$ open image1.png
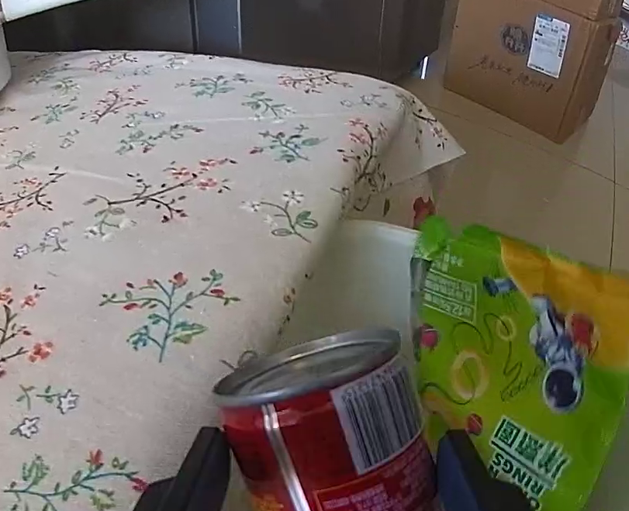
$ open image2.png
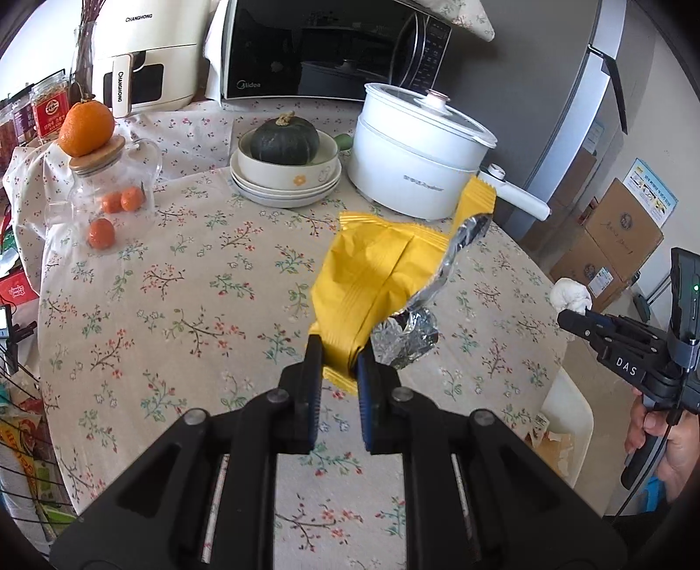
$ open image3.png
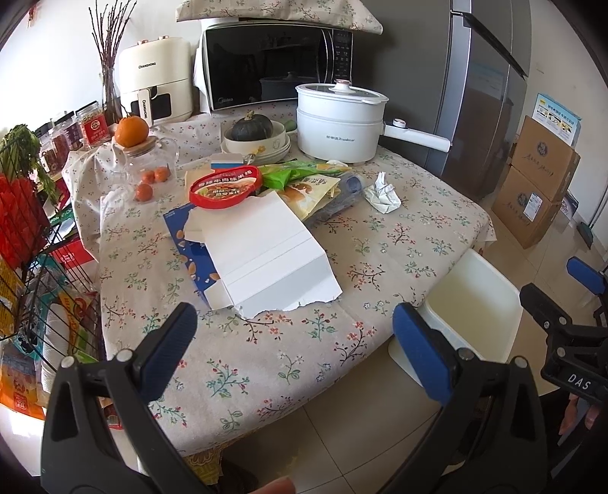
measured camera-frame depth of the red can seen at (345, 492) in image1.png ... 3.7 inches
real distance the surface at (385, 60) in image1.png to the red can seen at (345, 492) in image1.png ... 36.5 inches
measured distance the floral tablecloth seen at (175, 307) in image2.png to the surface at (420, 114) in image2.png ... 14.5 inches
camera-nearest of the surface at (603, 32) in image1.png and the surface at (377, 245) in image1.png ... the surface at (377, 245) in image1.png
